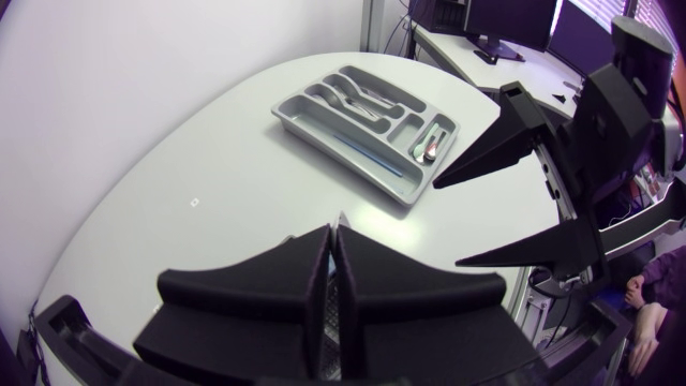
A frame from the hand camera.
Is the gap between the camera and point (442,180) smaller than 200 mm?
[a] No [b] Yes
b
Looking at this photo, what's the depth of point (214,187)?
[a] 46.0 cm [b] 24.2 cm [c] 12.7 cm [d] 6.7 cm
a
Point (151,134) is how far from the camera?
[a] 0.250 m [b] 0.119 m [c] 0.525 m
c
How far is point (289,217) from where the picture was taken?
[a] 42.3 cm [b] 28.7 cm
a
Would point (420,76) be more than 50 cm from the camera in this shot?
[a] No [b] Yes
b
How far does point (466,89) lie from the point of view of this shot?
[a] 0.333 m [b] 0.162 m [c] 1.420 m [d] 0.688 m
d
